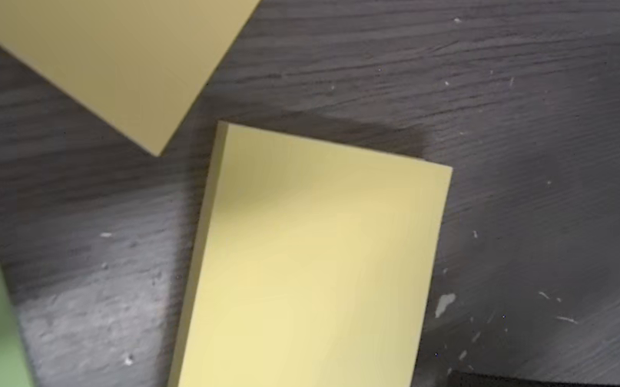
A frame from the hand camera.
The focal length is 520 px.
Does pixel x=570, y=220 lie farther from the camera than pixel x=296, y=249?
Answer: yes
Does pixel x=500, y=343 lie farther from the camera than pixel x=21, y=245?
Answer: yes
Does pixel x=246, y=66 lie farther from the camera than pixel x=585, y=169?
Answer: no
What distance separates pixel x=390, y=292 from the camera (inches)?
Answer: 6.3
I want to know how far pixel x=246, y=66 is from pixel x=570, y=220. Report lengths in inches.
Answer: 6.7
